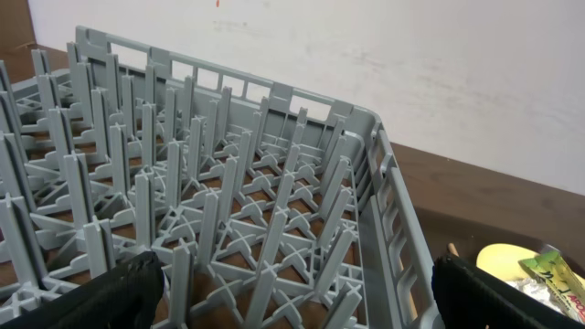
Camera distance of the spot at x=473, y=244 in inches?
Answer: I'd say 15.7 inches.
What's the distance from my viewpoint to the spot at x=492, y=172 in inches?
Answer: I'd estimate 24.8 inches.
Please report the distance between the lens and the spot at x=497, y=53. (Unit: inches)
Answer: It's 20.6 inches away.
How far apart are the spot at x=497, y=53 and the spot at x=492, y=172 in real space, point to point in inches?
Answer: Roughly 9.7 inches in a straight line.
